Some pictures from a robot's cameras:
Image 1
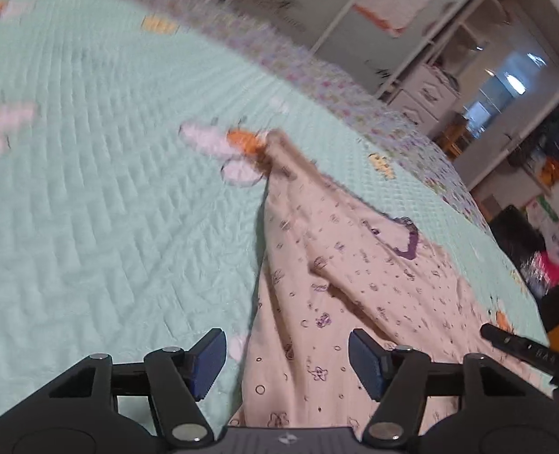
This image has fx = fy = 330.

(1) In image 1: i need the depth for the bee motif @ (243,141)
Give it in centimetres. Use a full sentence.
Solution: The camera's distance to the bee motif @ (243,141) comes out to 41.0 cm.
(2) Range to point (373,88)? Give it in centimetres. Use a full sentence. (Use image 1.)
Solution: Point (373,88) has a depth from the camera of 211.6 cm.
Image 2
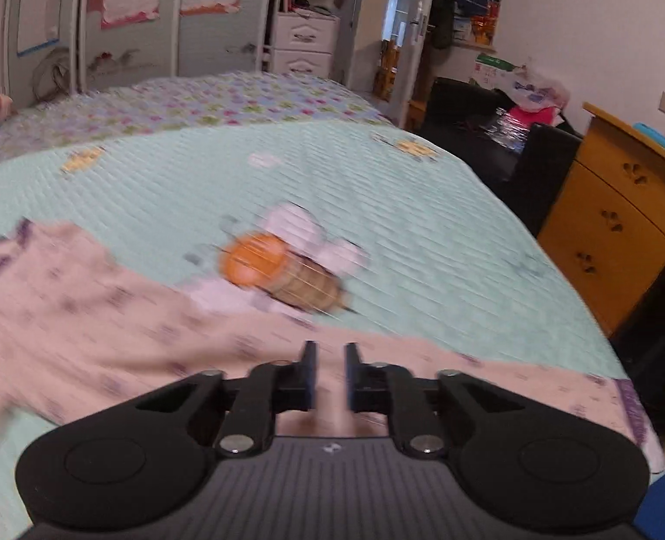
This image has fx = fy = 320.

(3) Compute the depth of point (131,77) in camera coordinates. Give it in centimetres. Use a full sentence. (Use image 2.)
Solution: From the lens, point (131,77) is about 147.9 cm away.
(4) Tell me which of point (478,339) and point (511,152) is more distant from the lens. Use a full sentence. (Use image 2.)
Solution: In terms of distance to the camera, between point (478,339) and point (511,152) the larger belongs to point (511,152).
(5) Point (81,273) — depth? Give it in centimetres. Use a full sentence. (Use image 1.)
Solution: Relative to the camera, point (81,273) sits at a depth of 18.2 cm.
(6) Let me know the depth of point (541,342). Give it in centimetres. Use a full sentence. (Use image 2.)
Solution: The distance between the lens and point (541,342) is 21.8 cm.
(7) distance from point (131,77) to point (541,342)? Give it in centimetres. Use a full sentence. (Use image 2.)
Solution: Point (131,77) and point (541,342) are 229.9 cm apart.
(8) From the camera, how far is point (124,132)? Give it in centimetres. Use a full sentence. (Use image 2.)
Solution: Seen from the camera, point (124,132) lies at a depth of 49.8 cm.
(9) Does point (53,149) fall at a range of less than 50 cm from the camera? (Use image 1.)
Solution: Yes
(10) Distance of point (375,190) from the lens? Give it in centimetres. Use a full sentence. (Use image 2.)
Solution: Point (375,190) has a depth from the camera of 37.6 cm.
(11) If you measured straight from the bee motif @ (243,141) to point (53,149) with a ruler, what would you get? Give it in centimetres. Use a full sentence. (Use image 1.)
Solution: The segment joining the bee motif @ (243,141) and point (53,149) has a length of 23.4 cm.
